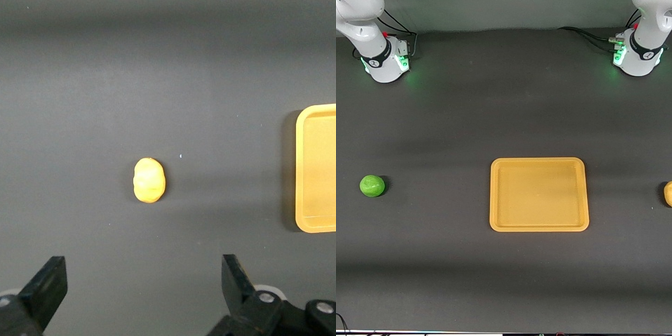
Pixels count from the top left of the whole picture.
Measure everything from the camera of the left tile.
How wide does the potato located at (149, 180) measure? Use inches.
2.6 inches
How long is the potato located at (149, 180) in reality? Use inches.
3.7 inches
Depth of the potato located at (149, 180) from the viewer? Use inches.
21.1 inches
